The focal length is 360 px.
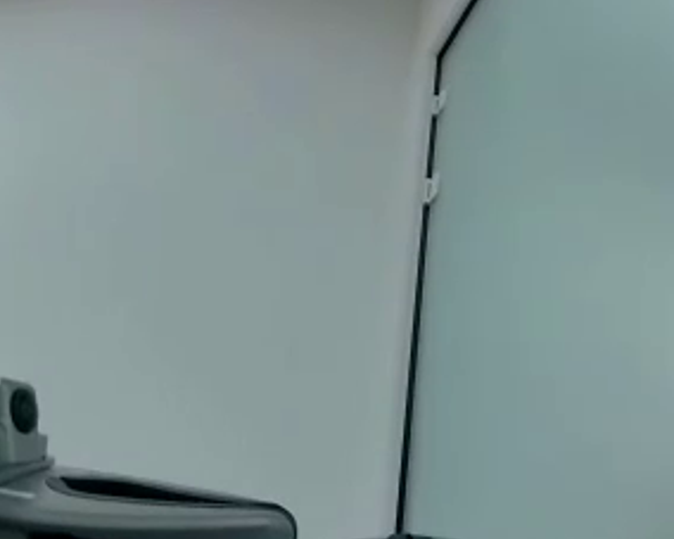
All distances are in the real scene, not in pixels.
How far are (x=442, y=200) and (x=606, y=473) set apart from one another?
0.743m

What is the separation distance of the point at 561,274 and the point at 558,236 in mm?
57

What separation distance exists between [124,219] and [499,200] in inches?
39.48

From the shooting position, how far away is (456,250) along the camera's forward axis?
74.9 cm

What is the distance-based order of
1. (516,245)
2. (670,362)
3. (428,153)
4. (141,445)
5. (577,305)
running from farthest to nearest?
(428,153) > (141,445) > (516,245) > (577,305) > (670,362)

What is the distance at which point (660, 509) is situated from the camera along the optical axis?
17.9 cm

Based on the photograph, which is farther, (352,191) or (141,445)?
(352,191)

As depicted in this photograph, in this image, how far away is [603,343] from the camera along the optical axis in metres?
0.308

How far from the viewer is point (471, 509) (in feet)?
1.525

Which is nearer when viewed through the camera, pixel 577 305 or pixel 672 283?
pixel 672 283

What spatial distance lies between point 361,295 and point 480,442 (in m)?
0.592

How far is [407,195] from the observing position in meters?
1.054

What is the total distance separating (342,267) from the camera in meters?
1.053

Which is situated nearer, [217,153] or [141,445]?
[141,445]

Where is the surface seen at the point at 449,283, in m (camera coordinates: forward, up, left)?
(0.746, -0.025, -0.238)

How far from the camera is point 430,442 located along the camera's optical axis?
25.94 inches

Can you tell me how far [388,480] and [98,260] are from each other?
1.000 metres

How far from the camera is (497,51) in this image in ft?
2.468

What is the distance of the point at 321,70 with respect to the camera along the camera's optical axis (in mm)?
1318

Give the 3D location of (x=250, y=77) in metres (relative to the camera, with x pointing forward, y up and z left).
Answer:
(1.266, 0.671, 0.311)

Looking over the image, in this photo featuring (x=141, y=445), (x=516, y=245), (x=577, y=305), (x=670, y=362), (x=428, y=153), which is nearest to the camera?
(x=670, y=362)

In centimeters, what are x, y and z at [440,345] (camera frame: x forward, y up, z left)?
(71.9, -15.5, -21.5)

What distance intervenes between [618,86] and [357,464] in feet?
3.140
